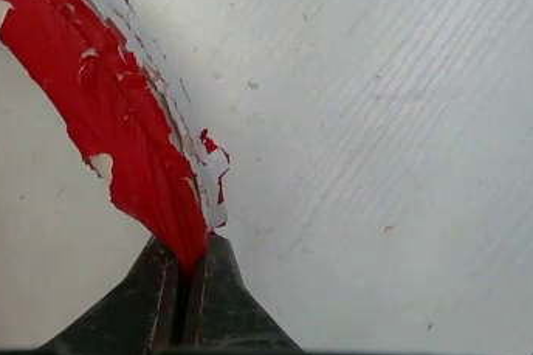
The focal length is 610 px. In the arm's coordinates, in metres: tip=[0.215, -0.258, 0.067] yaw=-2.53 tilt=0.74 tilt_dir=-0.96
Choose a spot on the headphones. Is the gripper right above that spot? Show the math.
Headphones: pixel (65, 37)
Going straight down, the gripper lands at: (201, 210)
Offset right in the image ≈ -0.021 m
Offset up in the image ≈ 0.048 m
Image right, in the arm's axes = (cos(yaw), sin(yaw)) = (cos(-2.53), sin(-2.53)) = (-0.819, -0.574)
Image up, in the arm's axes = (-sin(yaw), cos(yaw)) = (0.574, -0.819)
Move = offset right · image right + offset up · image up = -0.021 · (-0.819, -0.574) + 0.048 · (0.574, -0.819) = (0.045, -0.027) m
Target = tip + move = (0.215, -0.258) + (0.045, -0.027) = (0.260, -0.285) m
Length of the move = √(0.045² + (-0.027)²) = 0.052 m
Lined up (within 0.02 m)? 0.052 ≥ 0.02, so no
